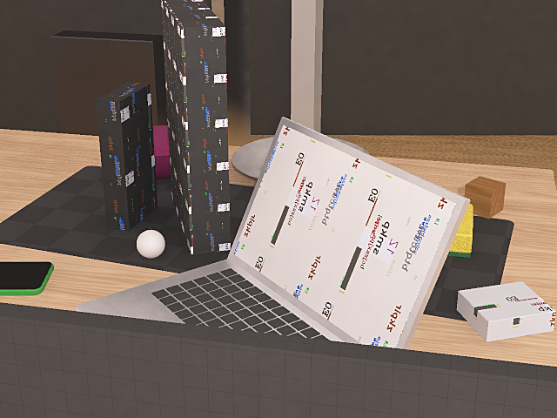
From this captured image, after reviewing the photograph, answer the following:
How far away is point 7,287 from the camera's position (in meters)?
1.073

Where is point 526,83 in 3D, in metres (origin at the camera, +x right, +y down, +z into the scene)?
(1.090, -0.554, 3.879)

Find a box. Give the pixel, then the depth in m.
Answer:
(197, 123), 1.098 m

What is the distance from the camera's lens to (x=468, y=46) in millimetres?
3815

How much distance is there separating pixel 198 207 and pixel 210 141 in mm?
91

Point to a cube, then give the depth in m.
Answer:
[486, 196], 1.268 m

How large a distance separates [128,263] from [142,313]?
0.154m

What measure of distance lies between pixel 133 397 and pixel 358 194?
383mm

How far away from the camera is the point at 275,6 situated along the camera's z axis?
375.0 centimetres

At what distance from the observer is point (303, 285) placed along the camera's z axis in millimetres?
1019

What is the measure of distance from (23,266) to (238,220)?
30.9 centimetres

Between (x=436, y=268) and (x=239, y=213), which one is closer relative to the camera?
(x=436, y=268)

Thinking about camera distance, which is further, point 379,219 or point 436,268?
point 379,219

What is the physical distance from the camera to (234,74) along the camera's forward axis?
2.857 meters

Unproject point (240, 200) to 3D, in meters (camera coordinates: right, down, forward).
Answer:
(-0.057, -0.013, 1.338)

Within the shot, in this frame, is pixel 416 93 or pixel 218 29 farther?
pixel 416 93

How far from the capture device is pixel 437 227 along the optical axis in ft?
2.917

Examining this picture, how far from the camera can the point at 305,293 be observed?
1013 mm

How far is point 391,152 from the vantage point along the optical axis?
12.368 ft
